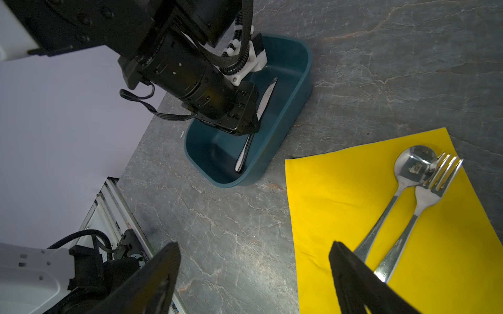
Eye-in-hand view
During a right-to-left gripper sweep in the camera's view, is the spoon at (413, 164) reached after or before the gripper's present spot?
before
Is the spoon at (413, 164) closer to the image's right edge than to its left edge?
yes
